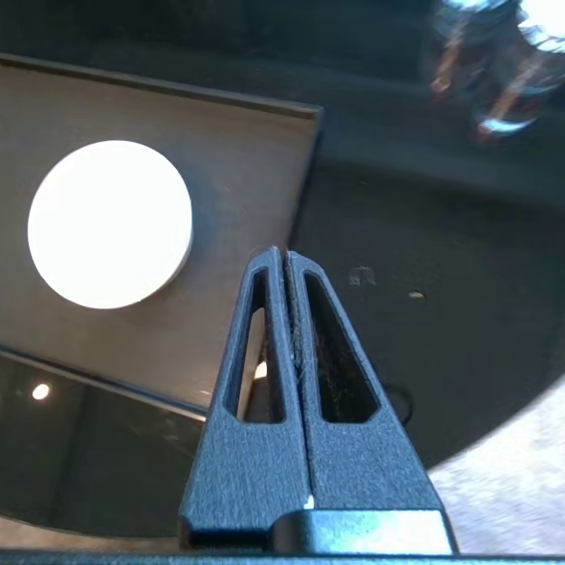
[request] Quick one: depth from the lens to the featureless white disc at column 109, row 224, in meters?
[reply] 0.381 meters.
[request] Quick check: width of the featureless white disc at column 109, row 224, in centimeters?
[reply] 13.0 centimeters.
